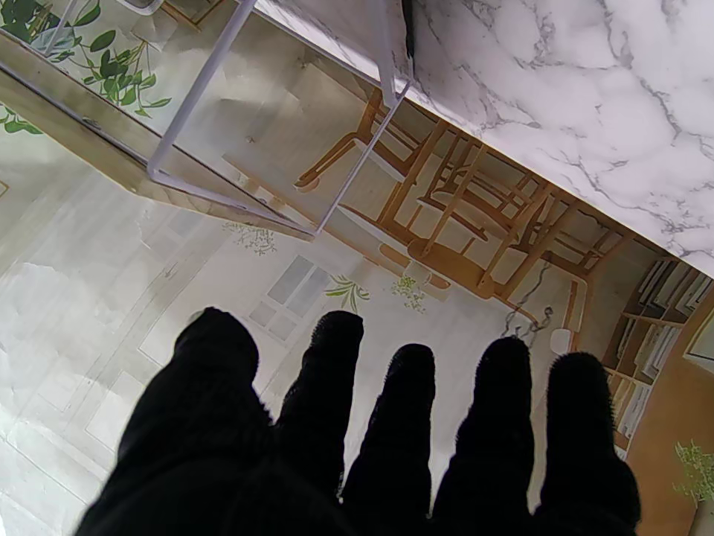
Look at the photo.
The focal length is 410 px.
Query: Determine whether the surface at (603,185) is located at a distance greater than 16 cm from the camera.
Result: Yes.
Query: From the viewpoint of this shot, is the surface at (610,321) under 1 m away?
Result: Yes.
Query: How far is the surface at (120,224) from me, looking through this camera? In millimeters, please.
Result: About 753 mm.
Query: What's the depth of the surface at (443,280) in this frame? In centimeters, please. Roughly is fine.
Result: About 73 cm.
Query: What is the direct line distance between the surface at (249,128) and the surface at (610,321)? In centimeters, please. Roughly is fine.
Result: About 76 cm.
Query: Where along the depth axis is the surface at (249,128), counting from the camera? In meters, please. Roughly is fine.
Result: About 0.80 m.
